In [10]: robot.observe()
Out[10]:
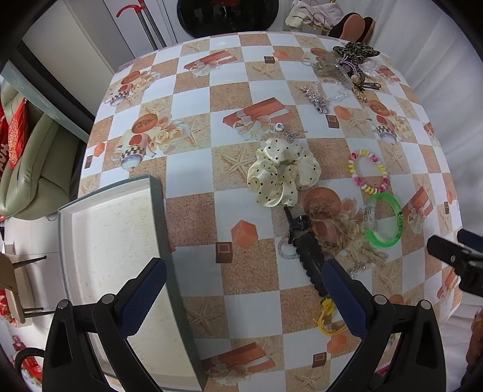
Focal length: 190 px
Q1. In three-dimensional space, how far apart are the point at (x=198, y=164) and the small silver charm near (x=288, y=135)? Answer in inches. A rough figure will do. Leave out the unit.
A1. 5

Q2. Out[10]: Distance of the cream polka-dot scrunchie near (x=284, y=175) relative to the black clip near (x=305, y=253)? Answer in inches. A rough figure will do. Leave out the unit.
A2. 4

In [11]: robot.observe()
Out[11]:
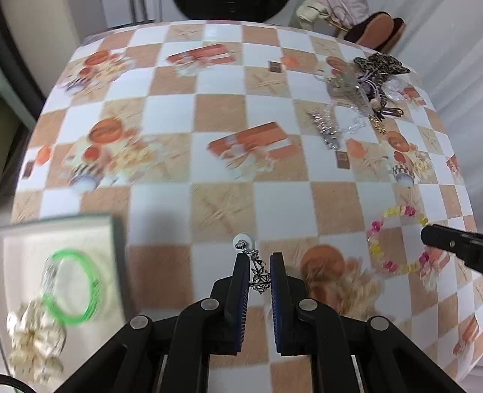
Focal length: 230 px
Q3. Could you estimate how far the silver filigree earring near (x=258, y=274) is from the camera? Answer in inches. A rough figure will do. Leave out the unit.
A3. 5

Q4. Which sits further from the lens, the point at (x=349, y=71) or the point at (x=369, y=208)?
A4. point at (x=349, y=71)

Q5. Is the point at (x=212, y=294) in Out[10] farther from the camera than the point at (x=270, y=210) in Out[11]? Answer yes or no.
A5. no

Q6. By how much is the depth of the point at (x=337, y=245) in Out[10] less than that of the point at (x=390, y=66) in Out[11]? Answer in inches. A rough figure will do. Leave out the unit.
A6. 4

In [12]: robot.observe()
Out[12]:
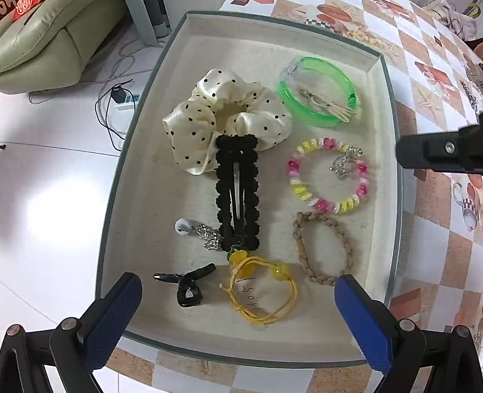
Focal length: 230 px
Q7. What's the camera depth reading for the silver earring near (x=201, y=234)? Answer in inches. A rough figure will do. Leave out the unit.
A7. 7

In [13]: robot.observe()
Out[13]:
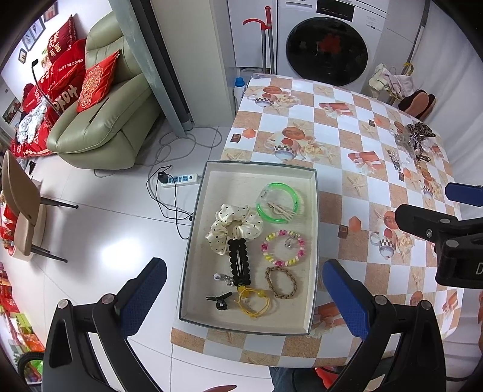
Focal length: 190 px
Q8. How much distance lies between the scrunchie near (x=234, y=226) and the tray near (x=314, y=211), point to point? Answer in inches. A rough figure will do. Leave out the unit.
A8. 6

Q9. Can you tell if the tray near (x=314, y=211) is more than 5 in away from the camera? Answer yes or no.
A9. yes

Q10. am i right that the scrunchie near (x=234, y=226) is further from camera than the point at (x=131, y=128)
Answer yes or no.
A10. no

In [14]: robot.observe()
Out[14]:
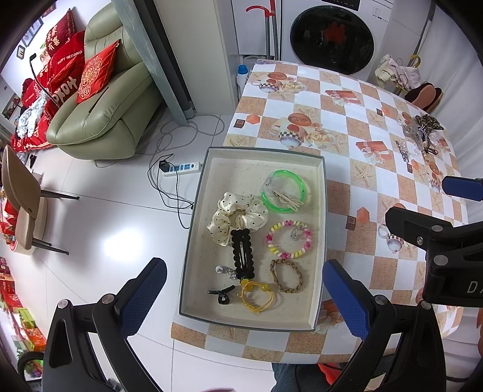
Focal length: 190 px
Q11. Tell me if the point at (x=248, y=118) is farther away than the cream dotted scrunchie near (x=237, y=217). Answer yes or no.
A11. yes

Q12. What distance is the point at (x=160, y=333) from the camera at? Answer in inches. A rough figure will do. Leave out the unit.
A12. 29

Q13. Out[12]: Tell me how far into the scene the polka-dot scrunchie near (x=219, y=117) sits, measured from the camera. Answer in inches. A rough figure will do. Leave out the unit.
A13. 6

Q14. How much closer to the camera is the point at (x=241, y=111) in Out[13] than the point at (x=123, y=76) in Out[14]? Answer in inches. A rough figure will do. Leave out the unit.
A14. 7

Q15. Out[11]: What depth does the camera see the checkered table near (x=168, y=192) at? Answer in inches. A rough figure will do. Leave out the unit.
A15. 9

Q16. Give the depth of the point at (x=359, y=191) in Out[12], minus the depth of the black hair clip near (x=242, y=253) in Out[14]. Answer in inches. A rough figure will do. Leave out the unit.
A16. -4

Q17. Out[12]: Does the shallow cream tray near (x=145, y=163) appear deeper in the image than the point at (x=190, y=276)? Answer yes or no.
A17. yes

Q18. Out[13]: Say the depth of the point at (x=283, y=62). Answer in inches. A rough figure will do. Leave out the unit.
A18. 34

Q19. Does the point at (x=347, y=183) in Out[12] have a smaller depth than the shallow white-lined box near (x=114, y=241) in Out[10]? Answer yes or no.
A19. yes

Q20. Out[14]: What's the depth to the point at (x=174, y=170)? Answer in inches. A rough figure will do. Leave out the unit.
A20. 39

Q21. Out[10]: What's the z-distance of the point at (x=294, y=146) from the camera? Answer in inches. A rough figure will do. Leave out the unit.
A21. 8

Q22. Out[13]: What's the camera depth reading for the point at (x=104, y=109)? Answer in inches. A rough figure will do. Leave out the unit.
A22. 24

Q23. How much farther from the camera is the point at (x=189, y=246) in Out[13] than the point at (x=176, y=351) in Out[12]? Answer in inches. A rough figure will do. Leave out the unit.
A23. 7

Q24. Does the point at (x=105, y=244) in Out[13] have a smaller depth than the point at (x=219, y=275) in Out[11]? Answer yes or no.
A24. no

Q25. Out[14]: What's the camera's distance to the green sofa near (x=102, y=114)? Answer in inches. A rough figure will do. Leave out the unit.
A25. 22

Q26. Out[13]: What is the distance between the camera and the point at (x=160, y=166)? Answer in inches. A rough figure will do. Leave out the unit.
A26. 43

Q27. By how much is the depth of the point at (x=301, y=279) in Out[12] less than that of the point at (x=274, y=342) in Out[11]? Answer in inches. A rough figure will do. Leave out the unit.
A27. 1

